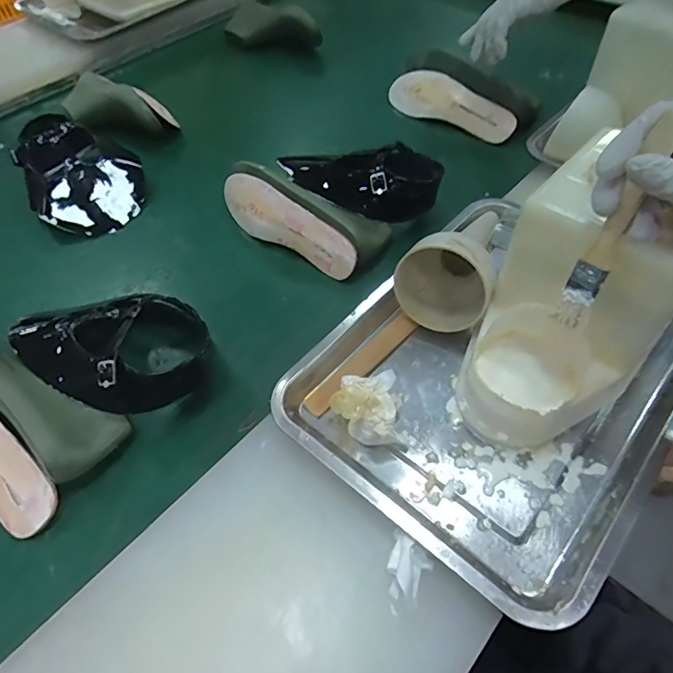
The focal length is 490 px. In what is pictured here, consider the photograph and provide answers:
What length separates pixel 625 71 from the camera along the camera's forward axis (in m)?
0.62

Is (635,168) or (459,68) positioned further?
(459,68)

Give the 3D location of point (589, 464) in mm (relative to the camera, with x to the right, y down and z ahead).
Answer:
(209, 106, 405)

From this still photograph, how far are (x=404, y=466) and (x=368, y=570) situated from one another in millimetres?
87

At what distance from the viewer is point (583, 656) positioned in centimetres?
41.1

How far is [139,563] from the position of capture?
0.38 m

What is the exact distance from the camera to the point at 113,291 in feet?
2.09

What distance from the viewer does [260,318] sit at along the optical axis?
58.9 centimetres

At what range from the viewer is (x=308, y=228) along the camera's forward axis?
0.61 meters

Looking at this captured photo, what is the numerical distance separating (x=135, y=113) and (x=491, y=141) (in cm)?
56.9

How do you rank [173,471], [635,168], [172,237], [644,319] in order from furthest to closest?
1. [172,237]
2. [173,471]
3. [644,319]
4. [635,168]

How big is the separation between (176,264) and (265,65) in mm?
590

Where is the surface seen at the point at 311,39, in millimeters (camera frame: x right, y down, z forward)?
(-49, -589, 973)

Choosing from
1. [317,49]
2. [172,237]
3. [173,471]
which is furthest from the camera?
[317,49]

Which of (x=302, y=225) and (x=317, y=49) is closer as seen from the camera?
(x=302, y=225)

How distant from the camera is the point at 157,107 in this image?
0.82 metres

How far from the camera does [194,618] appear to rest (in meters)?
0.36

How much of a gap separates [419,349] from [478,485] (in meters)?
0.14

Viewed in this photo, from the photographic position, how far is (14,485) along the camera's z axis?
453mm

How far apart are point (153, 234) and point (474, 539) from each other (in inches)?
22.40

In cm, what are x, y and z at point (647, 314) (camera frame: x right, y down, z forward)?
(22.7, -1.6, 35.8)

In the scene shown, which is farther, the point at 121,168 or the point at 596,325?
the point at 121,168

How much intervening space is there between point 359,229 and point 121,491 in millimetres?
383
